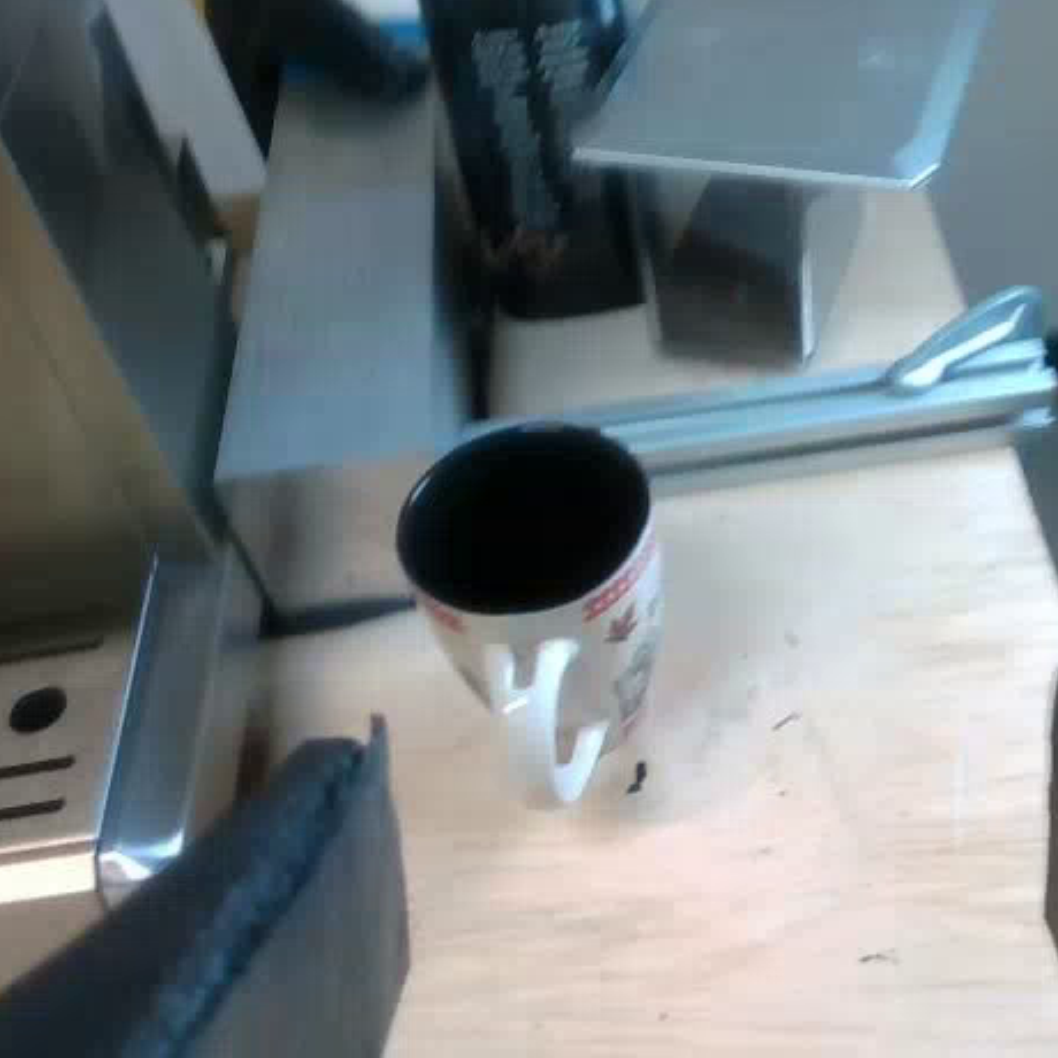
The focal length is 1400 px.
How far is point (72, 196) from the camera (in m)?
0.44
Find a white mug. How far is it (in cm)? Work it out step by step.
Pixel: (527, 550)
Edge pixels: (479, 438), (631, 726)
Size in the image = sqrt((631 - 479)^2 + (726 - 438)^2) = 326 px
Physical size: about 11.2 cm
Depth = focal length * physical size / size in the image = 1400 * 11.2 / 326 = 48.1 cm
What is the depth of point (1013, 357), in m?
0.57
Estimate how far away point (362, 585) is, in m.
0.54
